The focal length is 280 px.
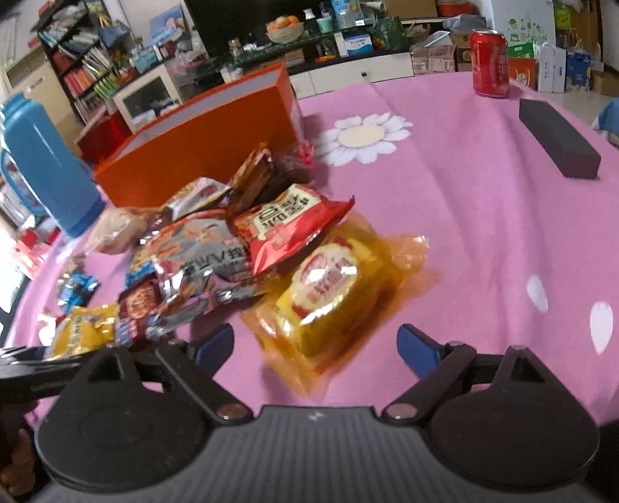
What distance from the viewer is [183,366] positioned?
73 mm

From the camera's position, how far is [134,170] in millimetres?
299

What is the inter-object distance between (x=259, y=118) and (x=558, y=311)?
31.3 centimetres

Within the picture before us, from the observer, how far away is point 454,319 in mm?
157

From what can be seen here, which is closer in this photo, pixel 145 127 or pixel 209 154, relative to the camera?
pixel 209 154

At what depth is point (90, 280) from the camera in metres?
0.285

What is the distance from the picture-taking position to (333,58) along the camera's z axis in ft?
4.219

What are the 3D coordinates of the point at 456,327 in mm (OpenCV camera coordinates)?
(80, 41, 152)

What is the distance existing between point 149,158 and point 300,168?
192 millimetres

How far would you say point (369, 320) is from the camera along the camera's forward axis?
16.9 centimetres

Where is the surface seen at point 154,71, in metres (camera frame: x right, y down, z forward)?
(-0.998, -1.135, 1.277)

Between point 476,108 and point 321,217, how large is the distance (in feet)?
1.024

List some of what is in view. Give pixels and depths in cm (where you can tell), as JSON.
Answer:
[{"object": "red can", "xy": [489, 64], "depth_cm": 30.4}, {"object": "orange box", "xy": [201, 151], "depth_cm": 29.4}, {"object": "yellow cake", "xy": [329, 294], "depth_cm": 15.0}, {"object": "pink cloth", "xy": [464, 232], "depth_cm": 19.6}, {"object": "dark block", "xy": [557, 143]}]

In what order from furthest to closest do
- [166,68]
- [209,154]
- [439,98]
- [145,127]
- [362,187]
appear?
[166,68]
[145,127]
[439,98]
[209,154]
[362,187]

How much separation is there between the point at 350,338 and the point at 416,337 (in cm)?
5.9

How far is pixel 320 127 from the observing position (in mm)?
389

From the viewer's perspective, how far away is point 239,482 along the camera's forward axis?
0.035 m

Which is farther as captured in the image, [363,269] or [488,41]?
[488,41]
